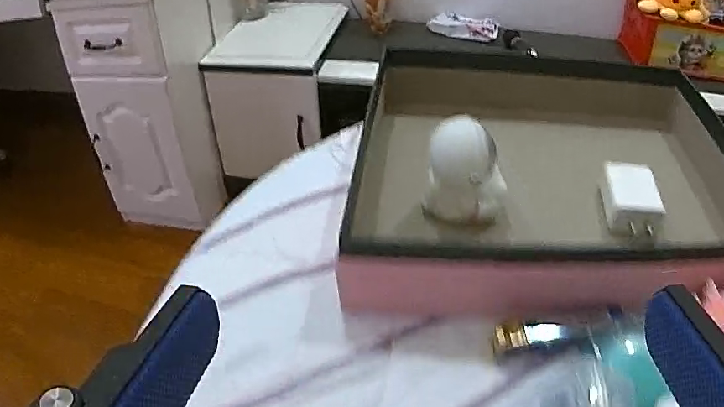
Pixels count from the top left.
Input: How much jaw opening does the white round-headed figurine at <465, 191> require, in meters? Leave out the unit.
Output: 0.047
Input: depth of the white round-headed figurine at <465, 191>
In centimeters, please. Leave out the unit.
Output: 32.6
